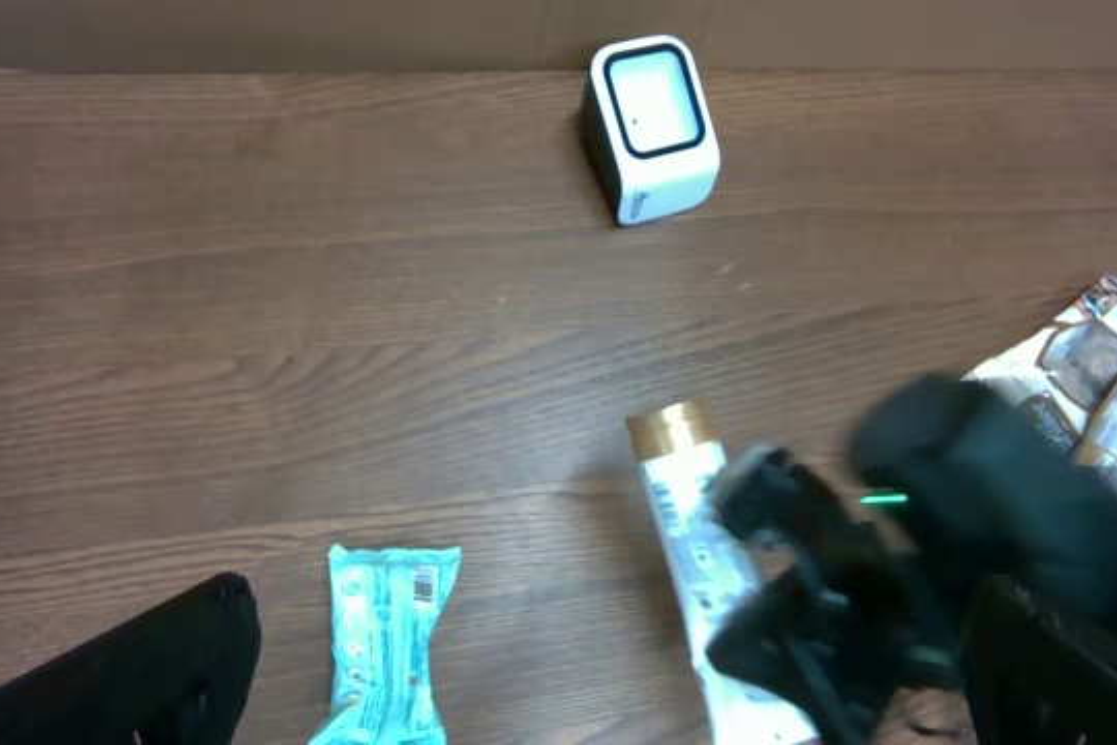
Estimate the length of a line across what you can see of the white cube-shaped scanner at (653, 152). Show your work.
Real size ≈ 14.1 cm
Opposite edges: (622, 41), (671, 215)
Apparent size = √((671 − 622)² + (215 − 41)²) = 181 px
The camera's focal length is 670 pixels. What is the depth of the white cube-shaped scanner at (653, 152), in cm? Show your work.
Depth = focal length × real size / apparent size = 670 × 14.1 / 181 = 52.2 cm
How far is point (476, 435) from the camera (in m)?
0.503
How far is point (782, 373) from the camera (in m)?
0.564
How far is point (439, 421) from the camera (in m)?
0.502
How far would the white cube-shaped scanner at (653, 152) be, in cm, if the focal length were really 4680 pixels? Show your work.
Depth = focal length × real size / apparent size = 4680 × 14.1 / 181 = 364.6 cm
